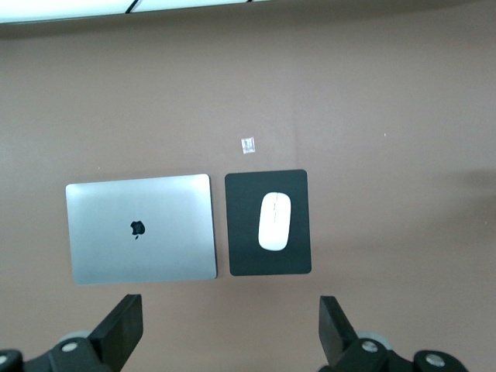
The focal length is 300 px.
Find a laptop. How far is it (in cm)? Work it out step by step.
Pixel: (138, 230)
Opposite edges: (70, 237), (213, 226)
Apparent size = sqrt((213 - 70)^2 + (237 - 226)^2) = 143 px
True size ≈ 30.4 cm
Distance = focal length * true size / apparent size = 300 * 30.4 / 143 = 63.8 cm
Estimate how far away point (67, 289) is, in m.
0.634
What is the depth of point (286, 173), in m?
0.587
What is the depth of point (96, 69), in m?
0.608
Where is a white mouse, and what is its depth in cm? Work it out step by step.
Pixel: (276, 203)
Opposite edges: (272, 250), (277, 192)
Apparent size = sqrt((277 - 272)^2 + (250 - 192)^2) = 58 px
True size ≈ 11.7 cm
Distance = focal length * true size / apparent size = 300 * 11.7 / 58 = 60.5 cm
